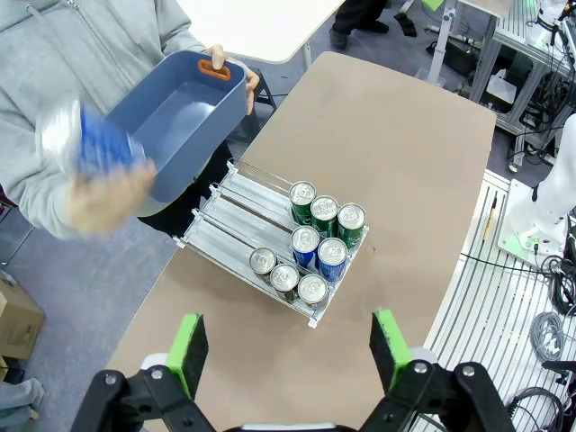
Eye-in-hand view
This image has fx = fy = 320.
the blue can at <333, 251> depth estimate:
559 mm.
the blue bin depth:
625 mm.
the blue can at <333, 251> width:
47 mm.
